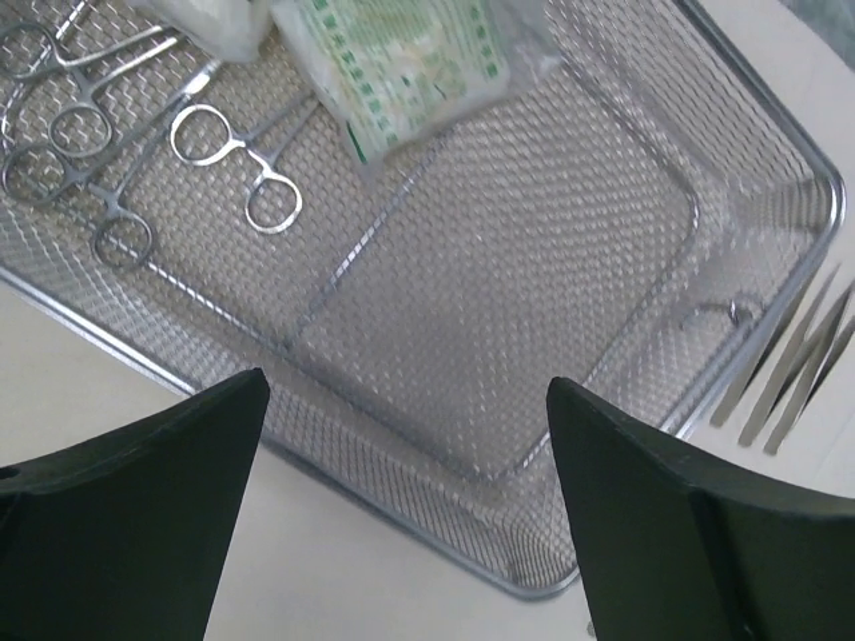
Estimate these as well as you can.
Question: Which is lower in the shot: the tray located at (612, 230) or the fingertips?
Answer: the fingertips

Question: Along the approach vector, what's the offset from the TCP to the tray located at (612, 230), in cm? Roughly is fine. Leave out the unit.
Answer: 15

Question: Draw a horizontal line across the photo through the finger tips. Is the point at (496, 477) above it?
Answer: no

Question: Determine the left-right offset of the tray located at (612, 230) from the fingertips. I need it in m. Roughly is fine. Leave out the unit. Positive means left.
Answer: -0.11

